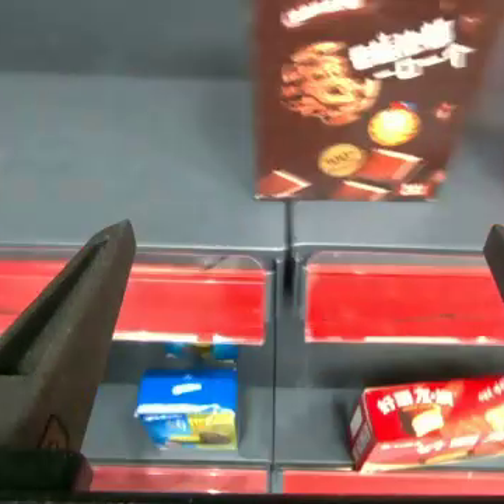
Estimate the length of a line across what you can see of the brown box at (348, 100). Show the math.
True size ~ 8.3 cm
Edges: (258, 100), (469, 100)
Size in pixels = 469 - 258 = 211 px
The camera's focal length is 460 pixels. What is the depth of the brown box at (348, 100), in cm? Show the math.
Depth = focal length * true size / size in pixels = 460 * 8.3 / 211 = 18.1 cm
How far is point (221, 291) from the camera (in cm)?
20.7
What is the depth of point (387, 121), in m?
0.19
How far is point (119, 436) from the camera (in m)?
0.53
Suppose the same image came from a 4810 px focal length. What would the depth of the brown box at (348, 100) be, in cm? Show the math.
Depth = focal length * true size / size in pixels = 4810 * 8.3 / 211 = 189.2 cm
